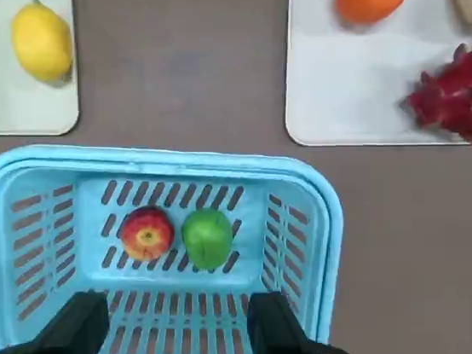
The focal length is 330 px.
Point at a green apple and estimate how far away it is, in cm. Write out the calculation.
Position in the image: (208, 235)
Edge pixels: (207, 209), (207, 269)
Span in pixels = 269 − 209 = 60 px
Real span ≈ 7.3 cm
Distance from the camera = focal length × real span / span in pixels = 330 × 7.3 / 60 = 40.1 cm
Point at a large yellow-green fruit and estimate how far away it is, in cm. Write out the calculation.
Position in the image: (41, 34)
Edge pixels: (12, 45), (70, 37)
Span in pixels = √((70 − 12)² + (45 − 37)²) = 59 px
Real span ≈ 6.3 cm
Distance from the camera = focal length × real span / span in pixels = 330 × 6.3 / 59 = 35.2 cm
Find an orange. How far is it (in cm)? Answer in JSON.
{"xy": [359, 5], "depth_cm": 36.2}
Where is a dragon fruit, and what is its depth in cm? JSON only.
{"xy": [440, 101], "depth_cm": 37.2}
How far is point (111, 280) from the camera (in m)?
0.475
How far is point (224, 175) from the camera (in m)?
0.276
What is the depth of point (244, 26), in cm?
41.6
